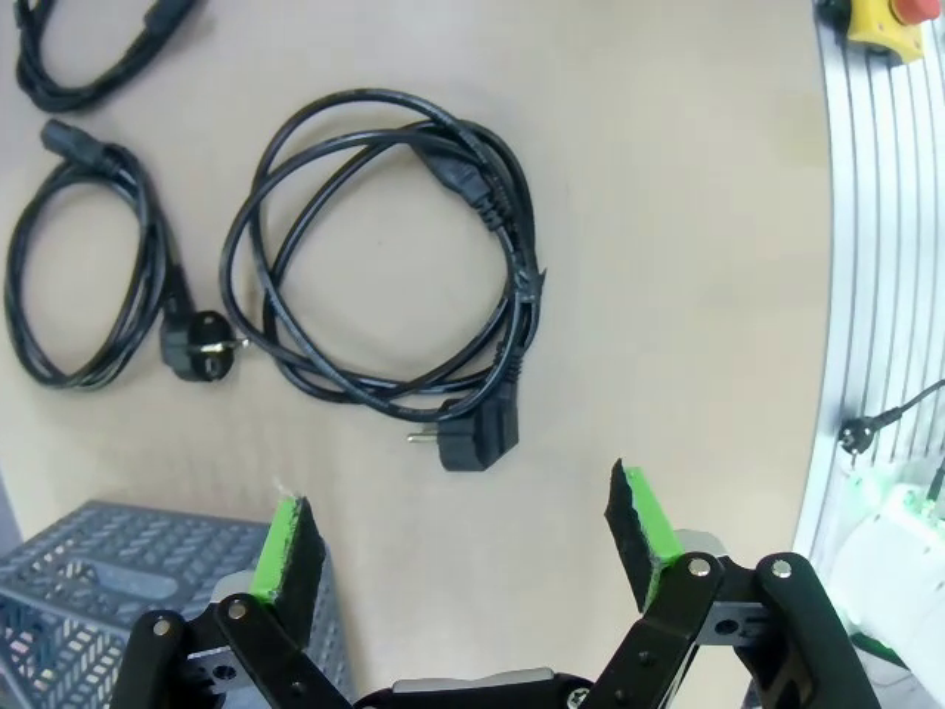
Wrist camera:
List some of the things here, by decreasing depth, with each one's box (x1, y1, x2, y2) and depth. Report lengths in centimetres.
black plug: [839, 408, 902, 455], 40.5 cm
black plug: [408, 381, 518, 471], 25.6 cm
black power cable: [220, 89, 543, 470], 25.3 cm
black plug: [159, 264, 248, 383], 24.8 cm
black power cable: [4, 120, 238, 390], 24.8 cm
black plug: [413, 145, 502, 230], 24.3 cm
black plug: [40, 118, 121, 177], 22.2 cm
gray plastic basket: [0, 502, 351, 709], 19.4 cm

